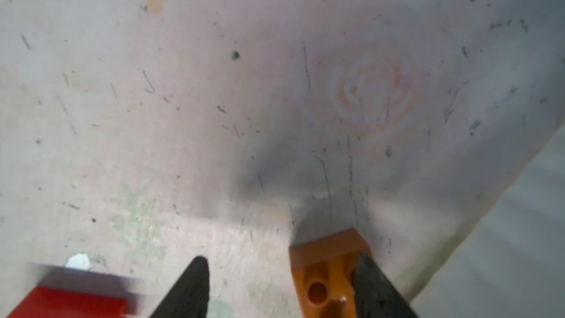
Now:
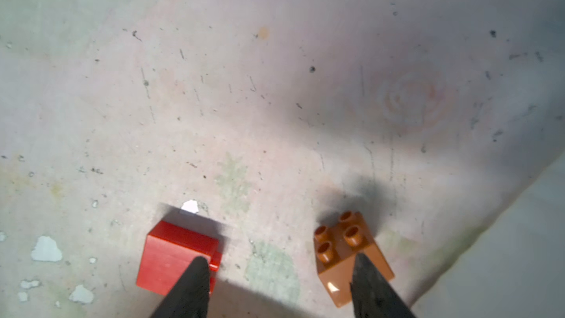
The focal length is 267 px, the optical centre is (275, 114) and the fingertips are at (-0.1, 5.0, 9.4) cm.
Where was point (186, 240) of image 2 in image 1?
[78, 307]
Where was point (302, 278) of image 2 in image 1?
out of view
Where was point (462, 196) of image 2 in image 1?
[435, 203]
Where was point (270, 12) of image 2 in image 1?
out of view
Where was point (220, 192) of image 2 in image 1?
[120, 238]
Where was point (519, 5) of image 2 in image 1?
out of view
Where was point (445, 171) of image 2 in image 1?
[415, 177]
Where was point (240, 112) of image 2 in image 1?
[134, 124]
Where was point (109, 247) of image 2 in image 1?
out of view
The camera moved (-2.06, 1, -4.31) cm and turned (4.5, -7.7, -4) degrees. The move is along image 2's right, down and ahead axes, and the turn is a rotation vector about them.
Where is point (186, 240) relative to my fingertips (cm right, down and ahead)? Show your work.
Match in image 1: (78, 307)
Lens distortion: small
With the camera's turn undone = (78, 307) rotated by (-4.5, 7.7, 4) degrees = (107, 309)
Disparity in x = 107 - 186 = -79 px
Pixels from centre = 107 - 275 = -168 px
Depth = (focal length * move right - pixels from centre * move ahead) / disparity = (267 * (-2.06) - (-168) * (-4.31)) / (-79) = (-550.02 - 724.08) / (-79) = -1274.1 / (-79) = 16.1 cm
Right of the camera ≈ -5.4 cm
Down from the camera ≈ 7.1 cm
Offset = (right, down, depth) - fingertips = (-5.4, 7.1, 16.1) - (-0.1, 5.0, 9.4) = (-5.3, 2.1, 6.7) cm
Between the fingers? no
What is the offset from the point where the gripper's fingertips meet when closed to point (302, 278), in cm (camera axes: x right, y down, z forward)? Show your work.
Match in image 1: out of view, so can't triangulate
Depth by eye ≈ 16.2 cm
Right of the camera ≈ 1.6 cm
Down from the camera ≈ 9.3 cm
Offset = (right, down, depth) - fingertips = (1.6, 9.3, 16.2) - (-0.1, 5.0, 9.4) = (1.7, 4.3, 6.8) cm
Between the fingers? no
